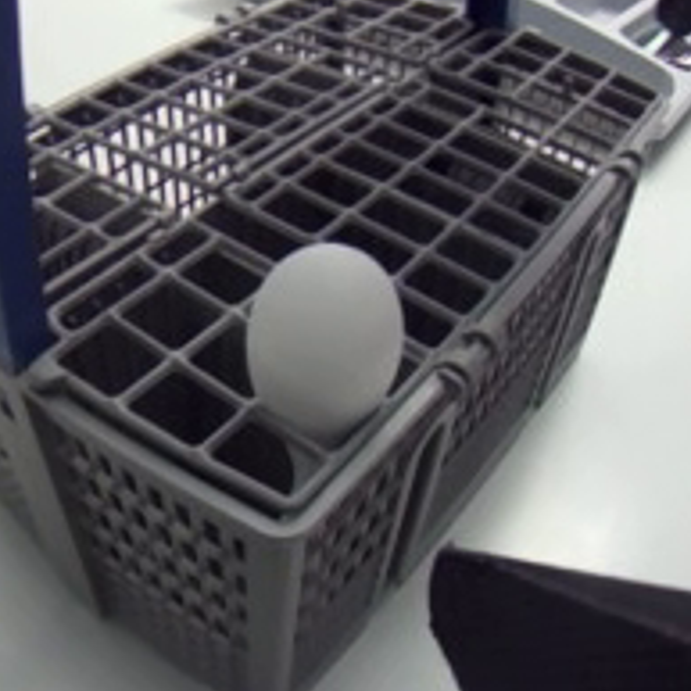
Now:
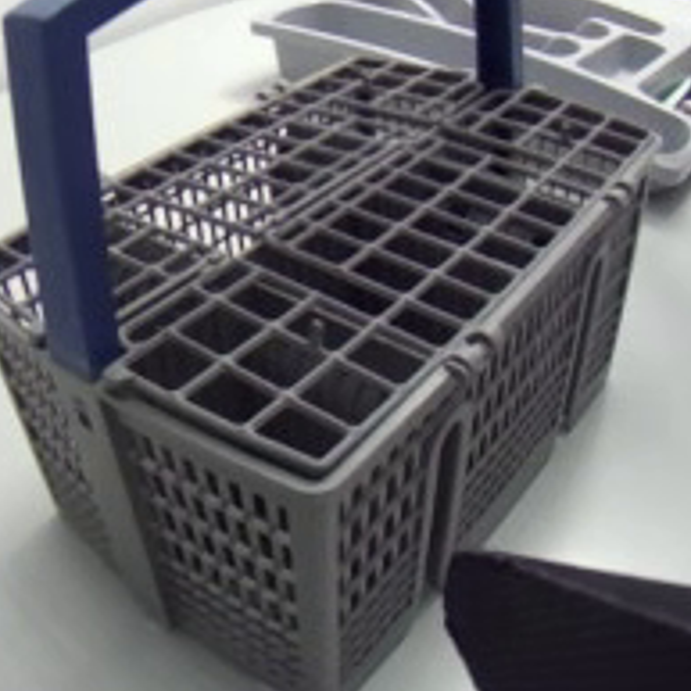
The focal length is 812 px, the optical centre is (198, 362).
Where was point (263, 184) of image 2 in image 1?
[220, 126]
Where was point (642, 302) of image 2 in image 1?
[625, 266]
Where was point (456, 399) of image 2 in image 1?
[444, 406]
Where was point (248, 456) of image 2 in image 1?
[202, 483]
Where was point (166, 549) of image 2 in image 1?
[99, 545]
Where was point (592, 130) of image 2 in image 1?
[595, 85]
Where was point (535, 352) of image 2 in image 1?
[523, 340]
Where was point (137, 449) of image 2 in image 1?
[68, 447]
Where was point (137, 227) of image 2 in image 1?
[75, 172]
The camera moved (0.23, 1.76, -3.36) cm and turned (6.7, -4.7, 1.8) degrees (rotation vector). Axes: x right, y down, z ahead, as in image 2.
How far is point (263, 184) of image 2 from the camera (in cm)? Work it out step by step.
In image 1: (220, 126)
Lens distortion: too large to triangulate
Depth by eye ~ 26.0 cm
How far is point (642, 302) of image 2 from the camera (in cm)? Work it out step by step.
In image 1: (625, 266)
Lens distortion: too large to triangulate
Depth by eye ~ 37.3 cm
